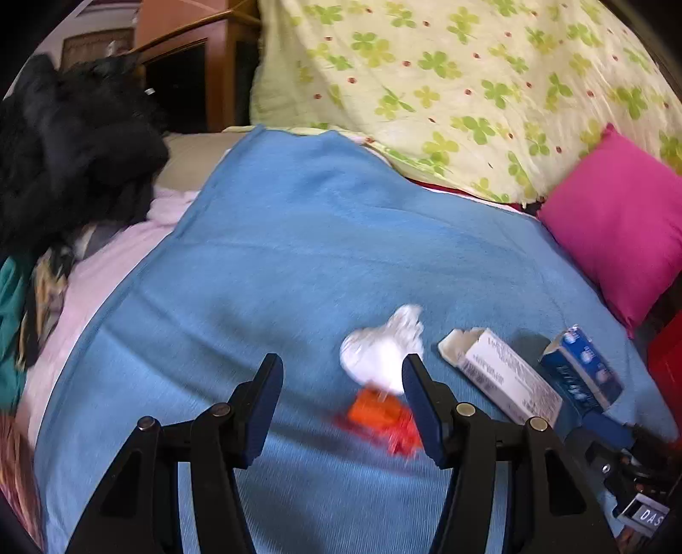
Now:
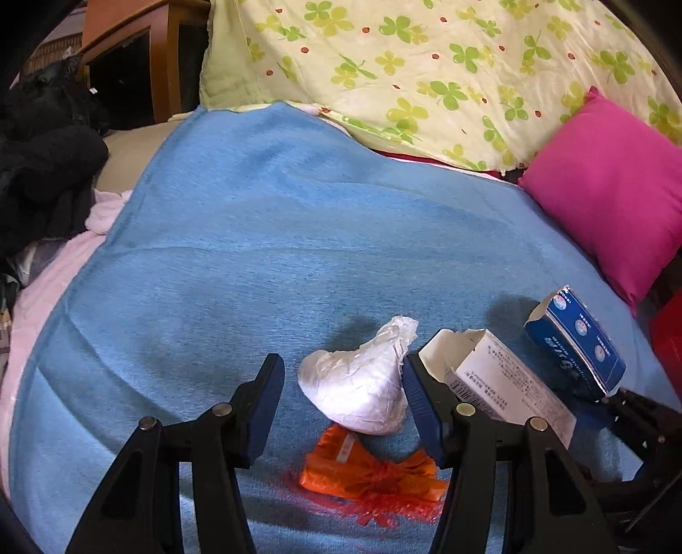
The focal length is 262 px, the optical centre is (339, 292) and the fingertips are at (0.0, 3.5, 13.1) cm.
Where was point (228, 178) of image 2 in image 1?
[287, 194]
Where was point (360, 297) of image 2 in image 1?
[397, 296]
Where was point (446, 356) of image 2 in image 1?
[457, 347]
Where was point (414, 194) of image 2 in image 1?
[442, 223]
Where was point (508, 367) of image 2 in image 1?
[503, 354]
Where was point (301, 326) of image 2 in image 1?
[353, 312]
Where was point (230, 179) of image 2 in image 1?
[289, 195]
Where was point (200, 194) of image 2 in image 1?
[263, 204]
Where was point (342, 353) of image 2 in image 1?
[379, 335]
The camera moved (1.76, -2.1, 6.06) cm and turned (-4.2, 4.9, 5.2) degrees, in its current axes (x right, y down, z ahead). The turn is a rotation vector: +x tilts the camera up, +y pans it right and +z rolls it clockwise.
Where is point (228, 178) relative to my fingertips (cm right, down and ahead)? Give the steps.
Match in image 1: (287, 194)
Lens distortion: too large to triangulate
Estimated depth ≈ 28.0 cm
Right of the camera ≈ -13.7 cm
Down from the camera ≈ -14.1 cm
Offset = (right, down, depth) - fingertips = (-13.7, -14.1, 28.0) - (0.0, 3.5, 13.1) = (-13.7, -17.6, 14.9) cm
Would closing now pinch that exact spot? no
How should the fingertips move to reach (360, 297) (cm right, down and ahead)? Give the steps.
Match in image 1: (397, 296)
Lens distortion: small
Corrected for the turn = (397, 296) rotated by (4.2, -4.9, -5.2) degrees = (373, 273)
Parallax in y = 273 - 297 = -24 px
Pixels from centre = 273 - 292 = -19 px
Depth = (focal length · move down - pixels from centre · move ahead) / parallax = (262 · (-2.1) - (-19) · 6.06) / (-24) = (-550.2 - (-115.14)) / (-24) = -435.06 / (-24) = 18.1 cm
Right of the camera = (x - centre x) · depth / focal length = (360 - 339) · 18.1 / 262 = 1.5 cm
Down from the camera = (y - centre y) · depth / focal length = (297 - 292) · 18.1 / 262 = 0.3 cm
Offset = (right, down, depth) - fingertips = (1.5, 0.3, 18.1) - (0.0, 3.5, 13.1) = (1.5, -3.2, 5.0) cm
Would closing now pinch that exact spot? no
